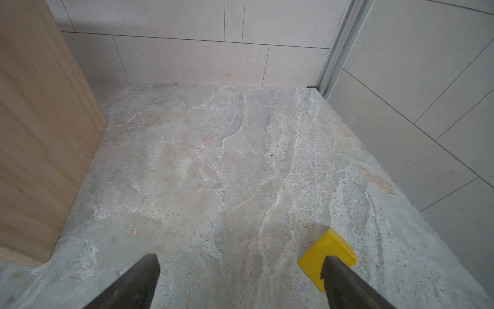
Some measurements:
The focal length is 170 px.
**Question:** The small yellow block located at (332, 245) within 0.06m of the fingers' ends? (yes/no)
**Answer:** No.

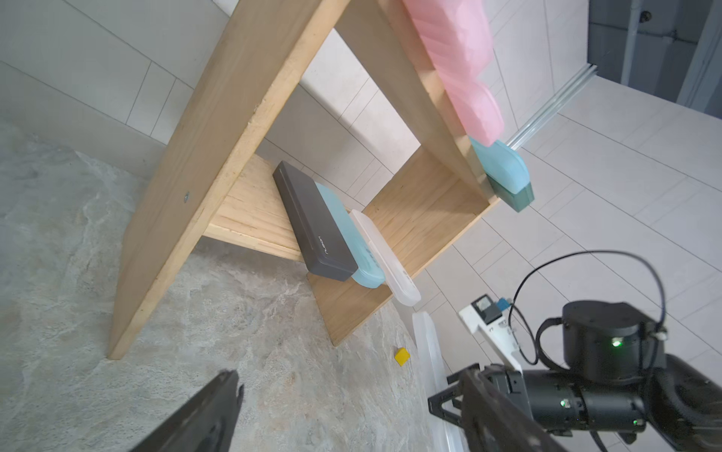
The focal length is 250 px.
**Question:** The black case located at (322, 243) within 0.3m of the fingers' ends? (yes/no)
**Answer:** Yes.

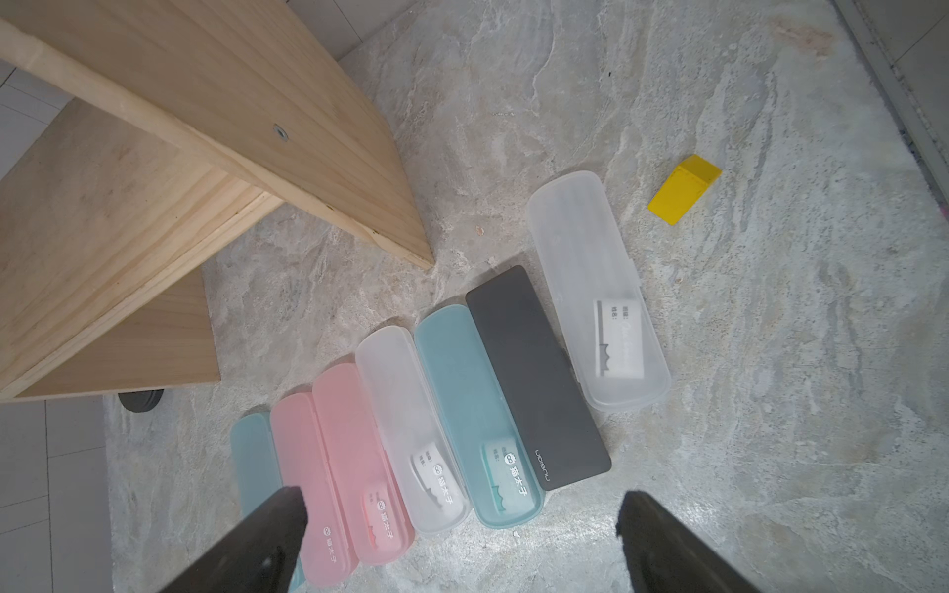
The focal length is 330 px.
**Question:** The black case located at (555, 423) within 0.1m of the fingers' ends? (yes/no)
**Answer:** No.

